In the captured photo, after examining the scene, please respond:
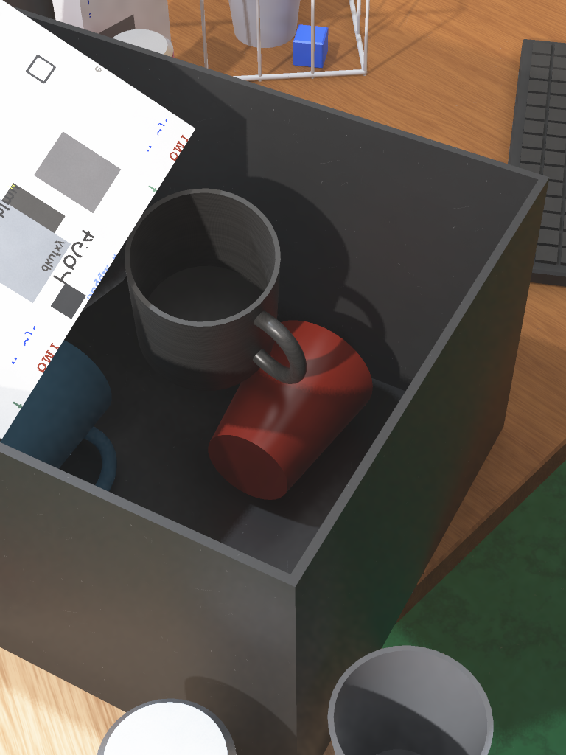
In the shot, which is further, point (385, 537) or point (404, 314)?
point (404, 314)

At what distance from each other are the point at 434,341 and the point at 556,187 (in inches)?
9.58

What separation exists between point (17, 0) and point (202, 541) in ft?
2.173

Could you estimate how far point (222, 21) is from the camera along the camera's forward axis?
3.968 ft

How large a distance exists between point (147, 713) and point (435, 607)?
956mm

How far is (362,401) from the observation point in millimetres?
842

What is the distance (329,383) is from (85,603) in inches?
9.02

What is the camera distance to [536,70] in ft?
3.686

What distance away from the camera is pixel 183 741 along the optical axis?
60.3 centimetres

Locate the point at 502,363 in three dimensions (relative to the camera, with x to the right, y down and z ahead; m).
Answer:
(0.136, -0.008, 0.794)

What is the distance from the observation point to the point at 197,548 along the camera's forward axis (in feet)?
1.849

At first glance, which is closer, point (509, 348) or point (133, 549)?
point (133, 549)

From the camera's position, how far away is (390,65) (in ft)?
3.803

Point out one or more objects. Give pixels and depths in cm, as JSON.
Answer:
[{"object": "block", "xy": [305, 46], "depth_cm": 114.2}, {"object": "mug", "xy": [208, 281], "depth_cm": 84.0}]

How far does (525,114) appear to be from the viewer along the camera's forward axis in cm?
108.8

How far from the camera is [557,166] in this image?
1.041 m

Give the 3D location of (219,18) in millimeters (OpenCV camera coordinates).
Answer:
(-59, -337, 1212)

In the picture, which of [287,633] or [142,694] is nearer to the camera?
[287,633]
